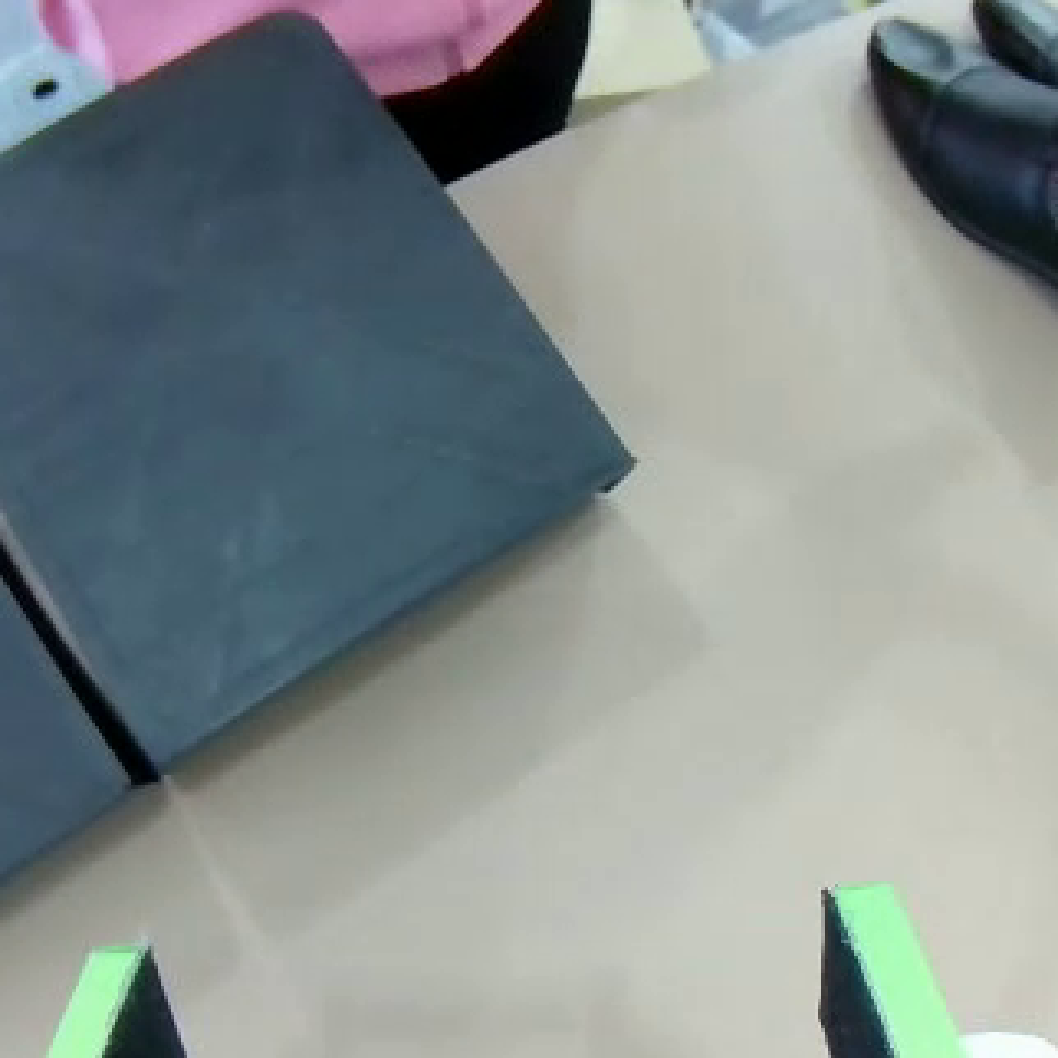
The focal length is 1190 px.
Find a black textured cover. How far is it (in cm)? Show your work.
Pixel: (257, 402)
Opposite edges: (4, 509), (460, 222)
Size in the image = √((460 − 4)² + (509 − 222)²) = 539 px
Actual size ≈ 21.1 cm
Distance = focal length × actual size / size in the image = 1190 × 21.1 / 539 = 46.6 cm
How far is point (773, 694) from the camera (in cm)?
48.1
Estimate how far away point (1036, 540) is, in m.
0.502
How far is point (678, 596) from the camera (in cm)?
49.8
